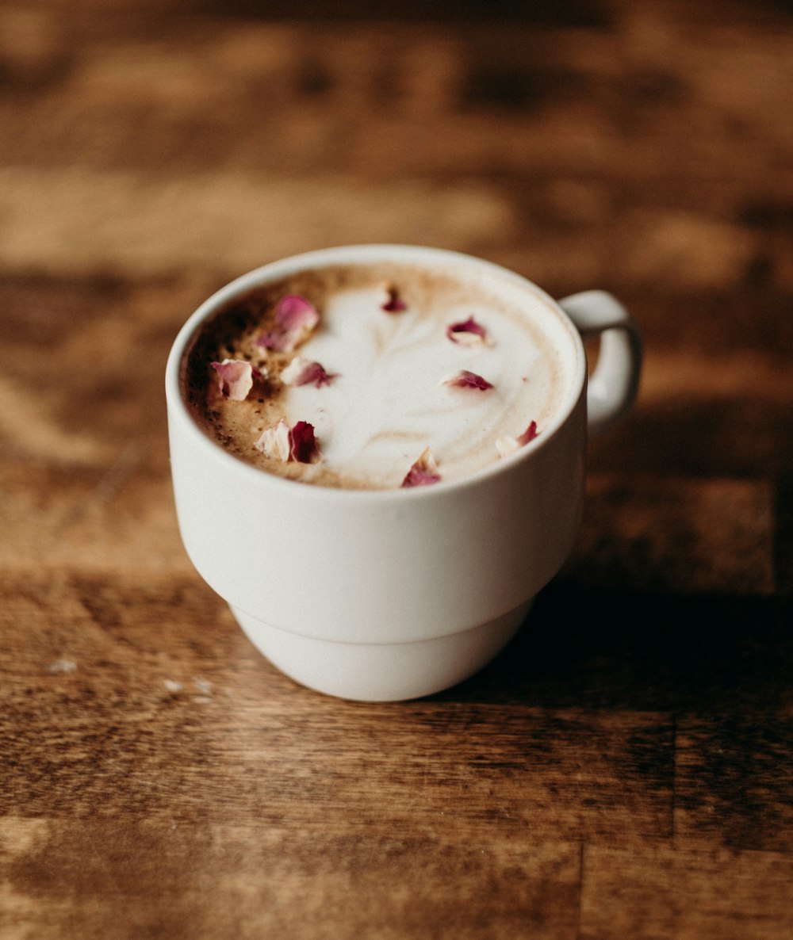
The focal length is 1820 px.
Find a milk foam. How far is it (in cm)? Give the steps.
Position in the image: (412, 382)
Edges: (215, 433), (567, 342)
Span in pixels = √((567 - 215)² + (433 - 342)²) = 364 px
Actual span ≈ 7.6 cm
Distance from the camera = focal length × actual span / span in pixels = 1820 × 7.6 / 364 = 38.0 cm
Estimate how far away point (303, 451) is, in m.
0.363
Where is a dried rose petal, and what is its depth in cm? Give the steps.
Position in the image: (289, 443)
Edges: (256, 441), (317, 445)
Span in pixels = √((317 - 256)² + (445 - 441)²) = 61 px
Actual span ≈ 1.2 cm
Distance from the camera = focal length × actual span / span in pixels = 1820 × 1.2 / 61 = 35.8 cm
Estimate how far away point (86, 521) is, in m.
0.440
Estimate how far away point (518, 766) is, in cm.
37.8
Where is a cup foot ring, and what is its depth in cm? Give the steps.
Position in the image: (381, 660)
Edges: (271, 660), (514, 635)
Span in pixels = √((514 - 271)² + (660 - 635)²) = 244 px
Actual span ≈ 5.1 cm
Distance from the camera = focal length × actual span / span in pixels = 1820 × 5.1 / 244 = 38.0 cm
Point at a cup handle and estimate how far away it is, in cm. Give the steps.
Position in the image: (611, 357)
Edges: (599, 291), (617, 420)
Span in pixels = √((617 - 599)² + (420 - 291)²) = 130 px
Actual span ≈ 3.0 cm
Distance from the camera = focal length × actual span / span in pixels = 1820 × 3.0 / 130 = 42.0 cm
